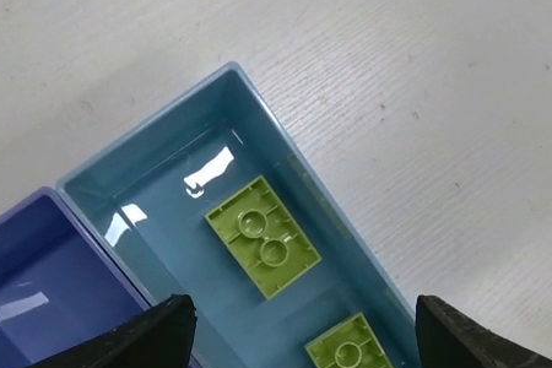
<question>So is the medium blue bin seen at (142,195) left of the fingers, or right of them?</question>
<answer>For the medium blue bin seen at (142,195), it's left.</answer>
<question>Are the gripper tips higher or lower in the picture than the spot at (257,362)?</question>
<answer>In the picture, the gripper tips appear higher than the spot at (257,362).</answer>
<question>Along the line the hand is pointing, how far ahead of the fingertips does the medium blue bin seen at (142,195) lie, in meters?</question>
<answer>Roughly 0.081 meters ahead of the tips.</answer>
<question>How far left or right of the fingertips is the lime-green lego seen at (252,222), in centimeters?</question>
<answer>Best guess: 2.4 centimeters to the left.</answer>
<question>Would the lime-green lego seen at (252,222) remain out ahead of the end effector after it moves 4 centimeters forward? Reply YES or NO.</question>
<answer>YES</answer>
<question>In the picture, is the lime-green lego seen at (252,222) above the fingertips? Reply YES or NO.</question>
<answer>YES.</answer>
